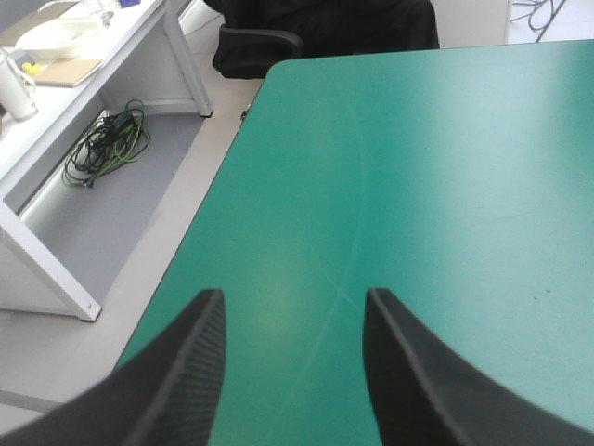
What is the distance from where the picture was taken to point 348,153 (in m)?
0.557

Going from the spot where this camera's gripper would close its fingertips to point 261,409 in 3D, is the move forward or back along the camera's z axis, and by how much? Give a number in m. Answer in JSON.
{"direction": "forward", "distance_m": 0.233}

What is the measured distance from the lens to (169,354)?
84 millimetres

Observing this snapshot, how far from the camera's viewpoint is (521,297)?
0.381m

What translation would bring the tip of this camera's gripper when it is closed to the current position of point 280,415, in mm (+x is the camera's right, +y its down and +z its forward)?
(-11, 130, 227)

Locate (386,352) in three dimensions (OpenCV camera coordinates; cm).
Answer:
(1.9, 3.2, 9.6)

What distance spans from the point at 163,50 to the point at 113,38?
0.403 meters

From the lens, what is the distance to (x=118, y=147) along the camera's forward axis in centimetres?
202.7

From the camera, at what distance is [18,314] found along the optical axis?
1488 millimetres

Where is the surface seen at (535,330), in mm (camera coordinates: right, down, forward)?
(188, 101, 360)

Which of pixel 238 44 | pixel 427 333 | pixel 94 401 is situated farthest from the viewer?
pixel 238 44

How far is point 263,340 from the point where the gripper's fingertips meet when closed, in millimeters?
289

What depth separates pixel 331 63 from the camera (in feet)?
2.385

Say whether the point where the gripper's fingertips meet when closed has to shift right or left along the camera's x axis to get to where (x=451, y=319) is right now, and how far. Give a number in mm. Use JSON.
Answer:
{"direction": "right", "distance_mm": 128}

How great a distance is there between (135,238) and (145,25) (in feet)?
2.502

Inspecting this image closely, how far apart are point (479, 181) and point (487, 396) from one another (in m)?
0.447

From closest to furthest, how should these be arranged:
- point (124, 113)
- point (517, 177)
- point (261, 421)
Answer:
point (261, 421)
point (517, 177)
point (124, 113)

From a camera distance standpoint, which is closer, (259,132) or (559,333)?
(559,333)

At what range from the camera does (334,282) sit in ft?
1.389

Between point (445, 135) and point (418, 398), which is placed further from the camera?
point (445, 135)

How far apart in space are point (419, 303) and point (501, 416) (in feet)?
1.124

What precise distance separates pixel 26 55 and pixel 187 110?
74.9cm

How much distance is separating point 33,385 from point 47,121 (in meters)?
0.731

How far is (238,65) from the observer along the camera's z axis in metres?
1.646

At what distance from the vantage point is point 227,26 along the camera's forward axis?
1.539 metres

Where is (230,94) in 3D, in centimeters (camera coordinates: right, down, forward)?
(-30.6, -51.8, 224.8)

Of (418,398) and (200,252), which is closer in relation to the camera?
(418,398)
